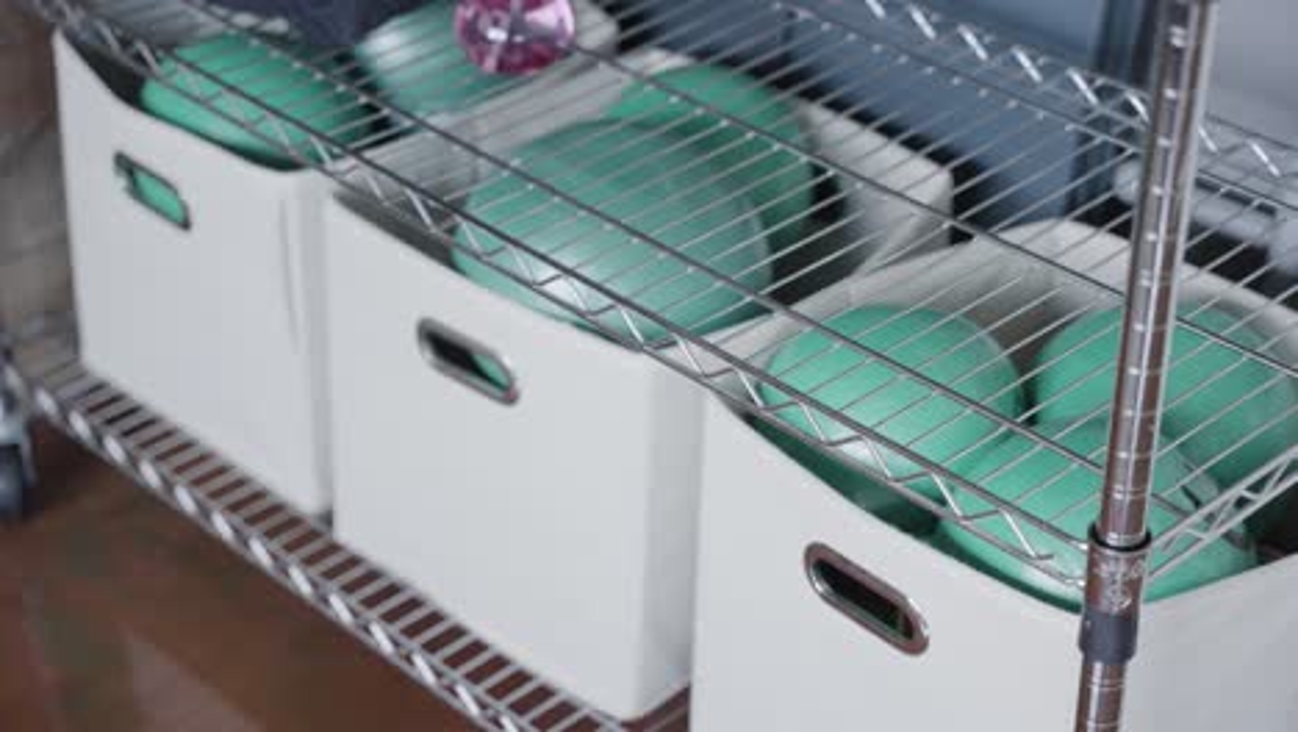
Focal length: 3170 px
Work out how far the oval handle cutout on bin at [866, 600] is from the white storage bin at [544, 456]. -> 22 cm
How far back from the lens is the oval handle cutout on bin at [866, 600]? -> 194 cm
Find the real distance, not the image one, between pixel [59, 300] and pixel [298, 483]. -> 45 cm
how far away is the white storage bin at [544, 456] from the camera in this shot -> 197 cm
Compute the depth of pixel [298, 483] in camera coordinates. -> 221 cm
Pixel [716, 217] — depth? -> 198 cm
